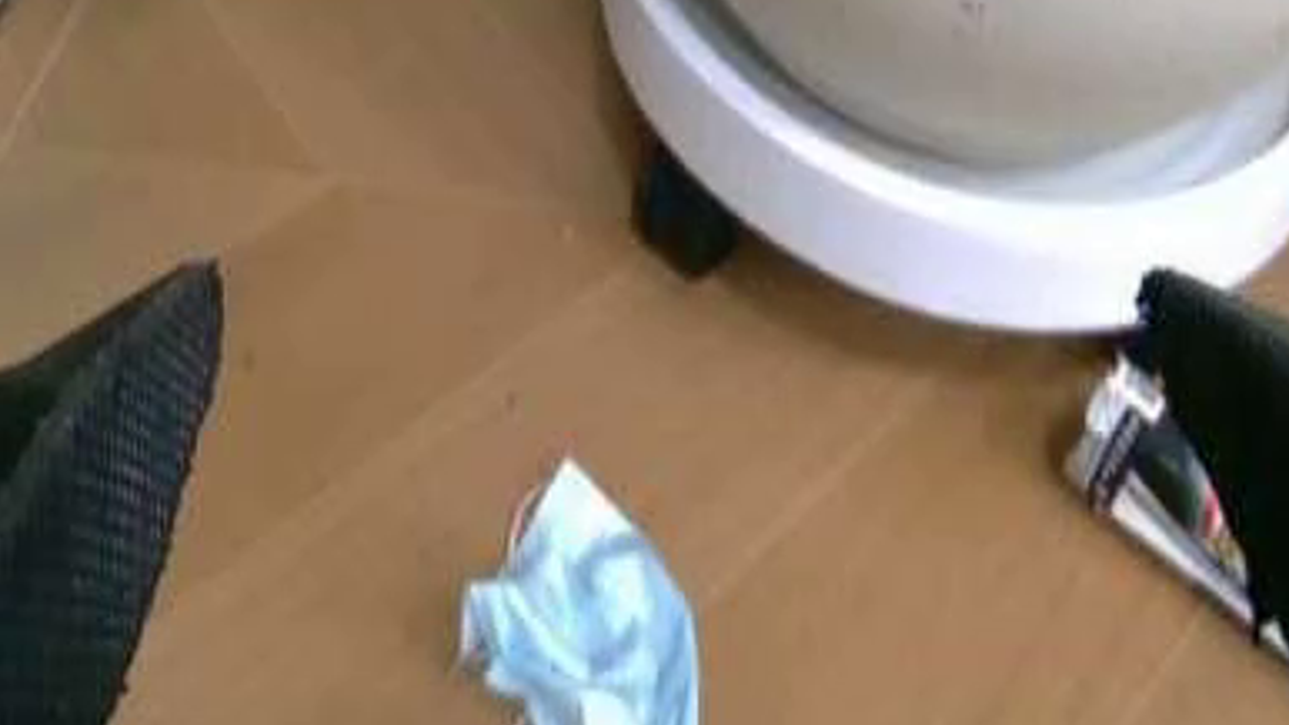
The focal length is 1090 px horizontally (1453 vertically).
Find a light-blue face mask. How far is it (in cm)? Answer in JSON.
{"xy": [582, 629], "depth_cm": 45.1}
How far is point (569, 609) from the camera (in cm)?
45.6
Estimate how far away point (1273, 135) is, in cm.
48.2
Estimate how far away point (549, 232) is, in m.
0.60
